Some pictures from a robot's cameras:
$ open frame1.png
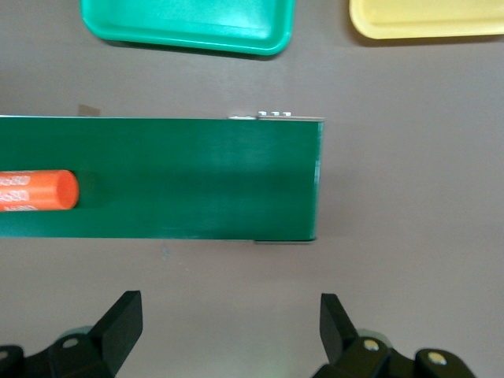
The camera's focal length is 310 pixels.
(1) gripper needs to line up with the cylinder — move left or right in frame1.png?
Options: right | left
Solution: left
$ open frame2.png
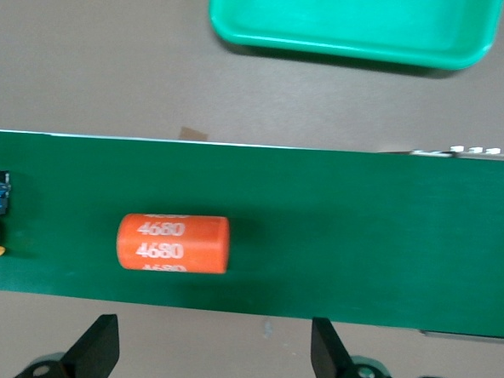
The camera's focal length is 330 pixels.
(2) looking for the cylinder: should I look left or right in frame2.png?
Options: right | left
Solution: left
